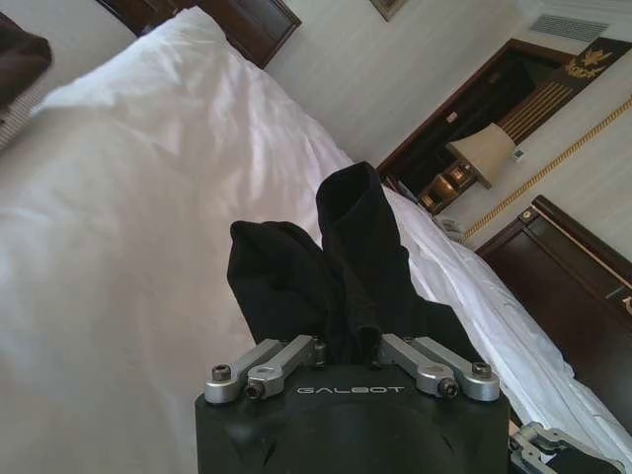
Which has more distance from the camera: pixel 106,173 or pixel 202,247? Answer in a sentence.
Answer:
Between pixel 202,247 and pixel 106,173, the object deeper in the scene is pixel 202,247.
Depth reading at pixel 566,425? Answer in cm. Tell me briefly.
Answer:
Looking through the camera, pixel 566,425 is about 92.9 cm away.
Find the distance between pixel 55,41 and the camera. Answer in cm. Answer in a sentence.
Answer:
From the look of it, pixel 55,41 is 88.0 cm from the camera.
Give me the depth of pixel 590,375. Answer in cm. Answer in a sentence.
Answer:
From the look of it, pixel 590,375 is 181.1 cm from the camera.
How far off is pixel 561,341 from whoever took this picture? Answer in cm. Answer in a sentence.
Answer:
Relative to the camera, pixel 561,341 sits at a depth of 197.2 cm.
